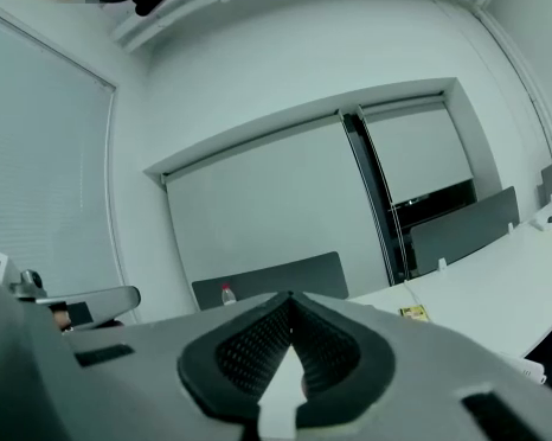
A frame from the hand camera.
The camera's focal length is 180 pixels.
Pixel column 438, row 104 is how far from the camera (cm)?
77.8 centimeters

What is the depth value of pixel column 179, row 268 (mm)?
1135 millimeters

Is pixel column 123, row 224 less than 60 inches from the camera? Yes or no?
yes

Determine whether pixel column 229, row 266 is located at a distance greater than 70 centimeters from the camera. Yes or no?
yes

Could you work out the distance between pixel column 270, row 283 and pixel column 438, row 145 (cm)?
129.2 centimeters

